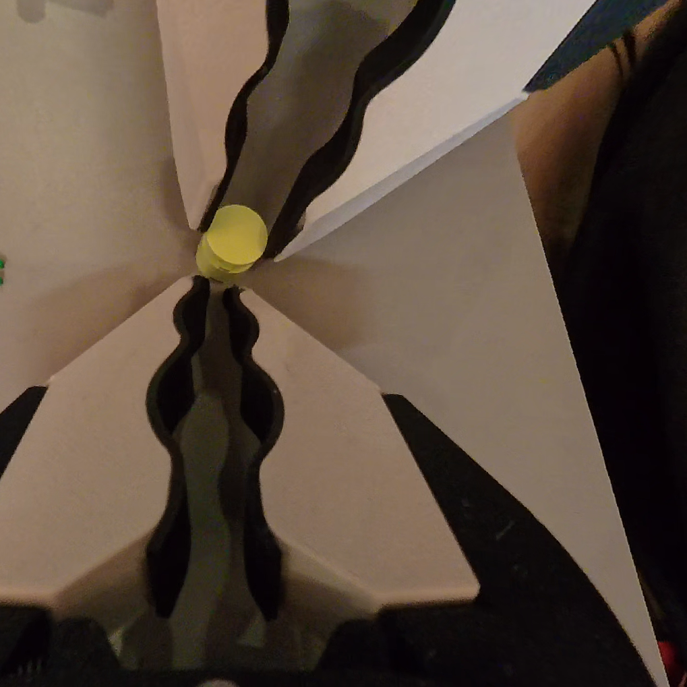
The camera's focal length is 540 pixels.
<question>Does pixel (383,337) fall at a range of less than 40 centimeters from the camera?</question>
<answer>yes</answer>
